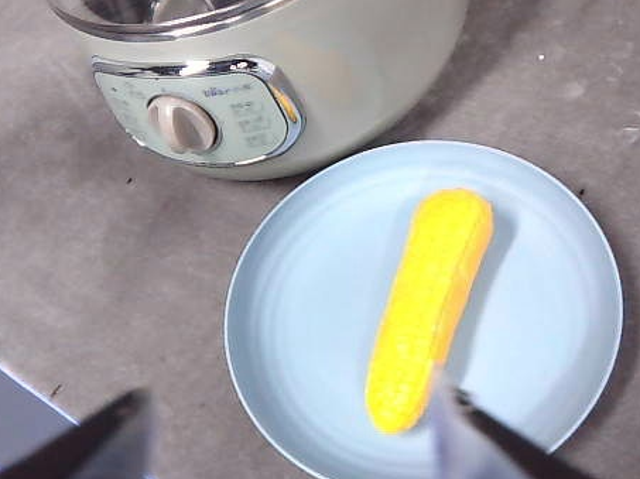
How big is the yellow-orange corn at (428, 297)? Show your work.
True span ≈ 13.0 cm
Edge pixels: (384, 431), (464, 190)
Apparent span = √((464 − 384)² + (431 − 190)²) = 254 px
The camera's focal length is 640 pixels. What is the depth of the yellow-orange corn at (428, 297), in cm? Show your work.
Distance from the camera = focal length × true span / apparent span = 640 × 13.0 / 254 = 32.8 cm
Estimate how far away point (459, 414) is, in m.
0.115
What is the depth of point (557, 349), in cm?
31.2
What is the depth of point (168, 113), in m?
0.341
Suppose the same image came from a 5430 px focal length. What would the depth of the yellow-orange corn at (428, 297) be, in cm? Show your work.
Distance from the camera = focal length × true span / apparent span = 5430 × 13.0 / 254 = 277.9 cm
